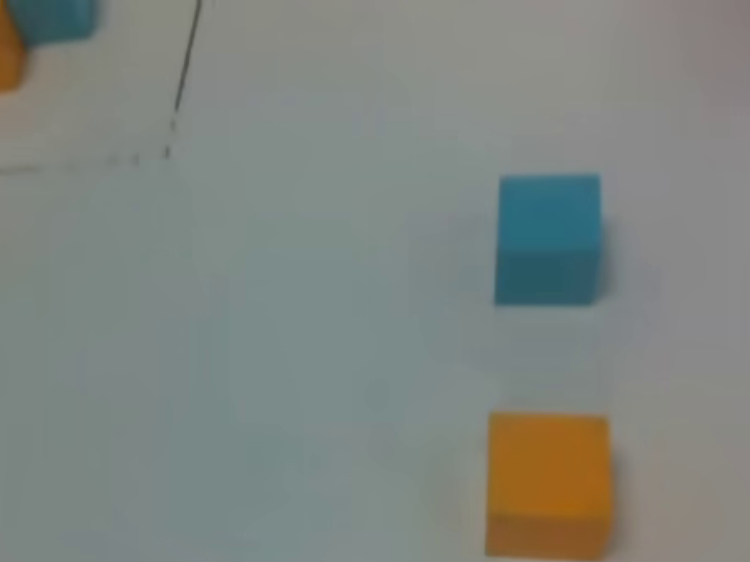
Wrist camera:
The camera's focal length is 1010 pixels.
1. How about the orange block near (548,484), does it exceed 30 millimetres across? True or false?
true
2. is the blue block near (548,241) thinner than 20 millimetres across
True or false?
false
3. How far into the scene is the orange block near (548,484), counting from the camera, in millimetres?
343 millimetres
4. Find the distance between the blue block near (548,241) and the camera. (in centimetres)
40.0 centimetres
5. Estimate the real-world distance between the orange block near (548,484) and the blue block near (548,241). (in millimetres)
109 millimetres
